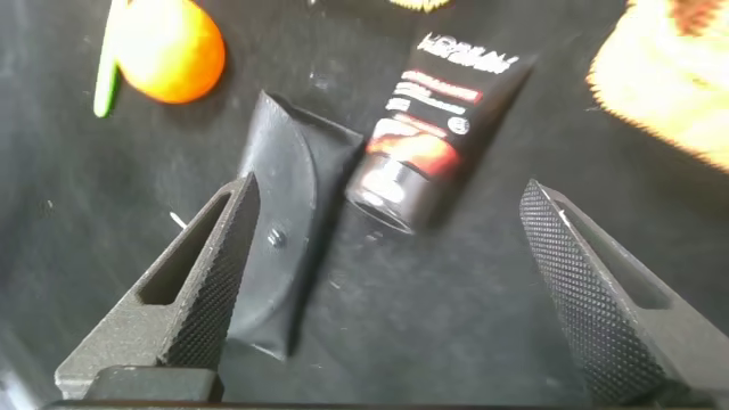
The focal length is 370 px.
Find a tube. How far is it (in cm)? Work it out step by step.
Pixel: (461, 79)
Endpoints: (388, 101), (473, 148)
Size in pixels = sqrt((473 - 388)^2 + (148 - 101)^2) = 97 px
True size: about 5.6 cm
Depth = focal length * true size / size in pixels = 370 * 5.6 / 97 = 21.4 cm
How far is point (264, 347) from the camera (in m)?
0.256
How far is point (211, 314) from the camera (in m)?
0.087
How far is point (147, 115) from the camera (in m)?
0.315
